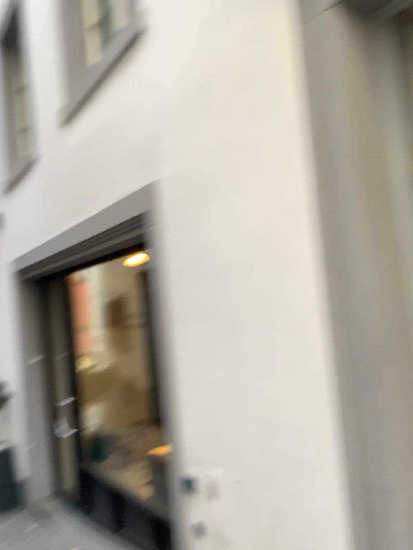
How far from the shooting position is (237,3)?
2111 millimetres

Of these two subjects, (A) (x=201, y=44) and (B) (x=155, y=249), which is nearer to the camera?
(A) (x=201, y=44)

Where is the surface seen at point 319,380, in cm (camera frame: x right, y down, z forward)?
(39, 36, 189)

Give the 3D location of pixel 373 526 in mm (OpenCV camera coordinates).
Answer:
(523, 788, 1748)

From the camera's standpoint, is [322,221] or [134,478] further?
[134,478]

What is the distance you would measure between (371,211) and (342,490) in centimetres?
92

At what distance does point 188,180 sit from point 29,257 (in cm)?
275

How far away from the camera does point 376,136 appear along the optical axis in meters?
1.87

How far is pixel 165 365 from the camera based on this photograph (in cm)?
277

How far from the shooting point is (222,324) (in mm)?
2351

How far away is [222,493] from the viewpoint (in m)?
2.44

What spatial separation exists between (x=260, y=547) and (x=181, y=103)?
1.92m

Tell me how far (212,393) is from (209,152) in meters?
1.05

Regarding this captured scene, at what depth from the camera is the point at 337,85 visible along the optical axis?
71.1 inches

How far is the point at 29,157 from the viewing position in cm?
472

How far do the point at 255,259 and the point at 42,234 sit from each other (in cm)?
283

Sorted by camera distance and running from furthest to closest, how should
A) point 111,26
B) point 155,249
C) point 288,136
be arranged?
point 111,26 > point 155,249 > point 288,136

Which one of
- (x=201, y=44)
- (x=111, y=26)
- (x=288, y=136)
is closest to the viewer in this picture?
(x=288, y=136)

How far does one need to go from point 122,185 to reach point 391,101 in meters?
1.63

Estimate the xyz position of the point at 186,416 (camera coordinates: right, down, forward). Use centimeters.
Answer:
(-10, 68, 266)

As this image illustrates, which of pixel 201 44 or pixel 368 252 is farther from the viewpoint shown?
pixel 201 44

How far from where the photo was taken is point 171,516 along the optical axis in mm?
2869

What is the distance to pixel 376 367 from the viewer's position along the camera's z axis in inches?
69.2
